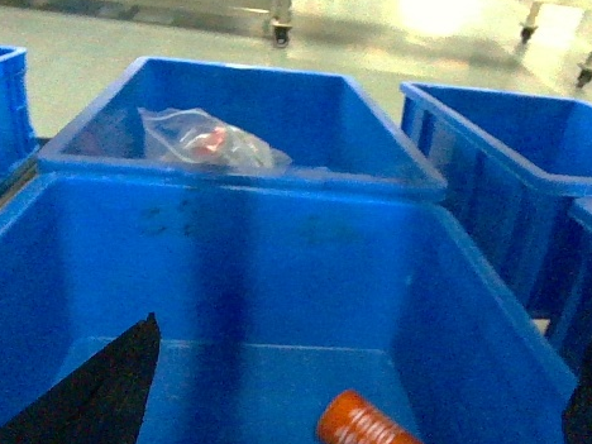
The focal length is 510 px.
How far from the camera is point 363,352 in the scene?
476 mm

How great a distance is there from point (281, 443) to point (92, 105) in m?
0.40

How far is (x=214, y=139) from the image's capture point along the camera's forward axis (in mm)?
639

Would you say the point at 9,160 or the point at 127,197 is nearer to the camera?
the point at 127,197

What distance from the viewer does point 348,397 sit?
0.39 metres

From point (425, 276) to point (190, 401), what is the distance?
0.22m

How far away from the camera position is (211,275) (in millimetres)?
434

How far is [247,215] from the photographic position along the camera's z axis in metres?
0.41

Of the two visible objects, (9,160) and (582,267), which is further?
(9,160)

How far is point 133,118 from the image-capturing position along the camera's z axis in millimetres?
679

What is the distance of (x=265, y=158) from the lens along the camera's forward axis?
0.64m

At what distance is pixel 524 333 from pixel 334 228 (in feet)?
0.60

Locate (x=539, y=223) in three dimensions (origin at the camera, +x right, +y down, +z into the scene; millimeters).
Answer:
(245, 1, 507)

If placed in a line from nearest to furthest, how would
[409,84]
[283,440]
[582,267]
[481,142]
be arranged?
[283,440] < [582,267] < [481,142] < [409,84]

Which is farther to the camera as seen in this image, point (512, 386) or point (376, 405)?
point (376, 405)

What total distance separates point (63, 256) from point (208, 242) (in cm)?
11.4

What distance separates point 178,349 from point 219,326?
41 mm

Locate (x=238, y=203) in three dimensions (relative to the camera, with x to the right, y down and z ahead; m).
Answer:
(-0.046, -0.015, 0.409)

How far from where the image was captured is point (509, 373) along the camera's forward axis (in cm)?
28.8

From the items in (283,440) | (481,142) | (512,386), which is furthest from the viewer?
(481,142)

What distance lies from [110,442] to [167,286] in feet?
1.19

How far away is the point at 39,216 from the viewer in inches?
14.19

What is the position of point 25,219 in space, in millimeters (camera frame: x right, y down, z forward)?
(-180, -2, 338)
